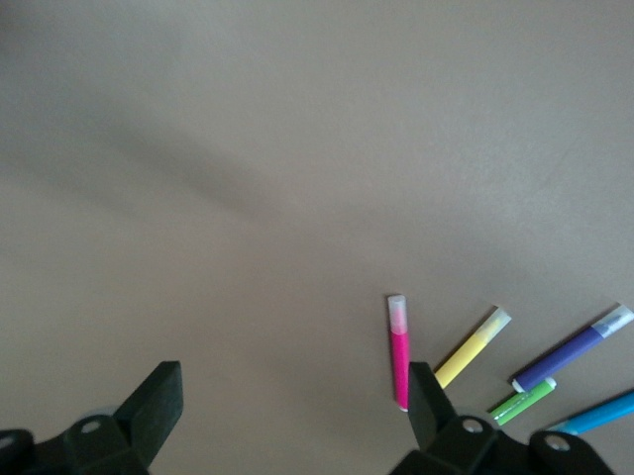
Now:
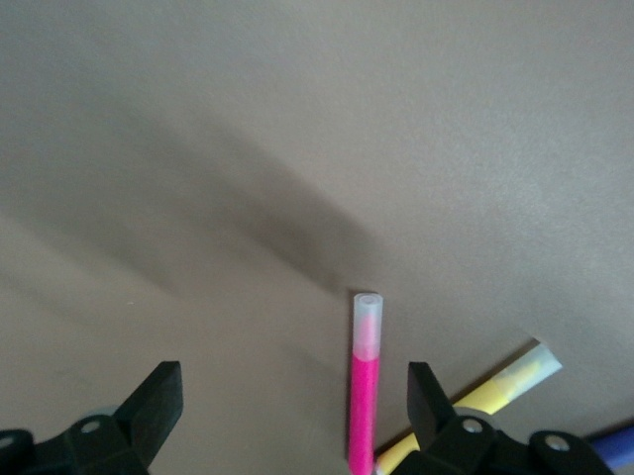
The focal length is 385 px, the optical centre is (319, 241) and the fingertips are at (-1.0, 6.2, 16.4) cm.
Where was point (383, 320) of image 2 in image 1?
[407, 309]
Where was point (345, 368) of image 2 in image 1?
[387, 339]
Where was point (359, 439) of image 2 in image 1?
[401, 382]
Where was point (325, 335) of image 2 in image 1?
[373, 323]
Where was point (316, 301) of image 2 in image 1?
[366, 304]
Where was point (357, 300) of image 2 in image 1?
[390, 300]
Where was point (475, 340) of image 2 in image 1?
[461, 312]
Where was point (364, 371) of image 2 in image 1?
[399, 341]
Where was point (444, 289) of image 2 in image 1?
[438, 286]
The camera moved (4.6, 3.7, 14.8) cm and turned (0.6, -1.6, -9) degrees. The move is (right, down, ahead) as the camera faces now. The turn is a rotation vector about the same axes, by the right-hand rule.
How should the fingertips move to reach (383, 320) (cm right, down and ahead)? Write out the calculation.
In image 1: (407, 309)
Lens distortion: small
Without the rotation = (407, 309) rotated by (-0.6, 1.6, 9) degrees = (406, 327)
Shift in x = 406 - 383 = 23 px
Pixels from centre = 406 - 319 = 87 px
Depth = (focal length * move right - pixels from centre * move ahead) / shift = (385 * 4.6 - 87 * 14.8) / 23 = (1771 - 1287.6) / 23 = 483.4 / 23 = 21.0 cm
Right of the camera = (x - centre x) * depth / focal length = (383 - 319) * 21.0 / 385 = 3.5 cm
Down from the camera = (y - centre y) * depth / focal length = (320 - 241) * 21.0 / 385 = 4.3 cm
From the fingertips = (right, down, depth) - fingertips = (3.5, 4.3, 21.0) - (-1.0, 6.2, 16.4) = (4.5, -1.9, 4.6) cm
If I closed now, would that point be between the fingertips? no
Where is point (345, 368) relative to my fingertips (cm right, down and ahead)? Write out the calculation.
In image 1: (387, 339)
Lens distortion: small
Without the rotation = (387, 339) rotated by (-0.6, 1.6, 9) degrees = (382, 354)
Shift in x = 382 - 345 = 37 px
Pixels from centre = 382 - 319 = 63 px
Depth = (focal length * move right - pixels from centre * move ahead) / shift = (385 * 4.6 - 63 * 14.8) / 37 = (1771 - 932.4) / 37 = 838.6 / 37 = 22.7 cm
Right of the camera = (x - centre x) * depth / focal length = (345 - 319) * 22.7 / 385 = 1.5 cm
Down from the camera = (y - centre y) * depth / focal length = (368 - 241) * 22.7 / 385 = 7.5 cm
From the fingertips = (right, down, depth) - fingertips = (1.5, 7.5, 22.7) - (-1.0, 6.2, 16.4) = (2.5, 1.3, 6.3) cm
If I closed now, would that point be between the fingertips? no
